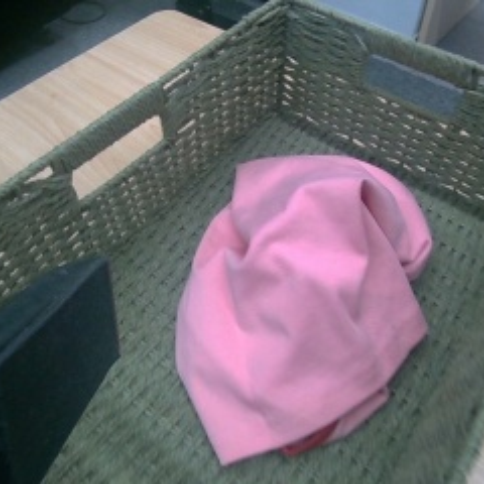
**What depth would a depth sensor at the camera report for the pink cloth?**
roughly 25.6cm

**Determine the physical width of the pink cloth.**
roughly 16.2cm

